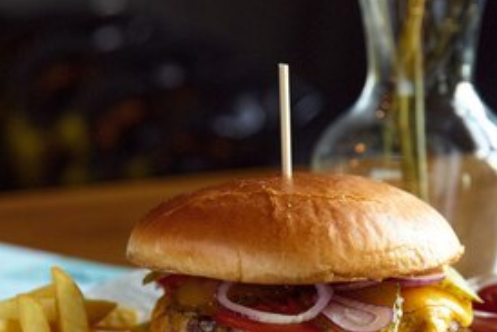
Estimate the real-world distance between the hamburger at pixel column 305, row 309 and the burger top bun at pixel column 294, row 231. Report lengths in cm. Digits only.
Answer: 3.1
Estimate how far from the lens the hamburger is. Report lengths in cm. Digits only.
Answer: 68.7
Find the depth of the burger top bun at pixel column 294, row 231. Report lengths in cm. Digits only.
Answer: 67.1
